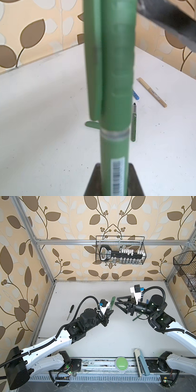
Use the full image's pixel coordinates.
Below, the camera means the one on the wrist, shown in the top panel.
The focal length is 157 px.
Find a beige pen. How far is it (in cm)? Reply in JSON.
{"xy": [152, 92], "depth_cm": 53.1}
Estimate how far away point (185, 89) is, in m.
0.573
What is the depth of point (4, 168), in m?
0.322
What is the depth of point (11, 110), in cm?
42.3
